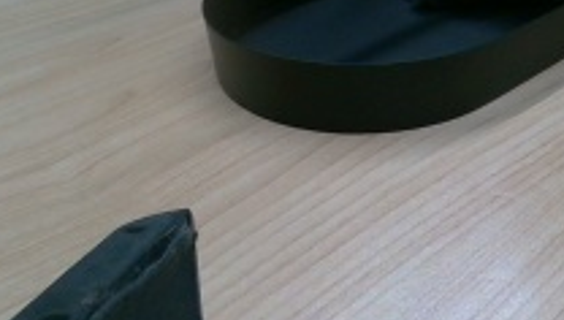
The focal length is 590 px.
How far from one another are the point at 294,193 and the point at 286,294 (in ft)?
0.155

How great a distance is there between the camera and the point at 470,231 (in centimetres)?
18.5

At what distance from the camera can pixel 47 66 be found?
0.324 m

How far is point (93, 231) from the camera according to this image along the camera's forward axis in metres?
0.211

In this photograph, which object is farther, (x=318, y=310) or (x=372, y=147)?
(x=372, y=147)

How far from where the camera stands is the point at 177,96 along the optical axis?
283 millimetres

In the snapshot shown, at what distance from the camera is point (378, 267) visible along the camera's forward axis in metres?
0.179

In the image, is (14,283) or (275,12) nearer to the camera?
(14,283)

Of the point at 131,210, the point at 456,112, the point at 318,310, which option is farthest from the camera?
the point at 456,112

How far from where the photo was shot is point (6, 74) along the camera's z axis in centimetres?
32.1

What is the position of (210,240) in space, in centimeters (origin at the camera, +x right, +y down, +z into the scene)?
(-2.3, 2.7, 20.0)

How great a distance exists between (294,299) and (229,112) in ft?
0.375

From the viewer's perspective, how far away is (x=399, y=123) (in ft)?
0.772

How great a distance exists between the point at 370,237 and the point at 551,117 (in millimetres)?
102

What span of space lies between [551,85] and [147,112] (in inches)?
7.08

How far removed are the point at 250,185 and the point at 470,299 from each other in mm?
92

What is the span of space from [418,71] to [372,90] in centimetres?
1.9

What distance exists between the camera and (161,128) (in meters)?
0.261

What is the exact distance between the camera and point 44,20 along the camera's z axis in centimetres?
37.6

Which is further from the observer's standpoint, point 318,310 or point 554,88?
point 554,88

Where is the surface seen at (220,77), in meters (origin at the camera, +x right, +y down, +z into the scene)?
(-0.026, -0.036, 0.275)

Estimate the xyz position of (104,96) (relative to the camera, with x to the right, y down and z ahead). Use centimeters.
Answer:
(-8.1, -2.9, 29.1)

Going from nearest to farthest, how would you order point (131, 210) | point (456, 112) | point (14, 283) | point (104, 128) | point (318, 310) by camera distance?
point (318, 310)
point (14, 283)
point (131, 210)
point (456, 112)
point (104, 128)
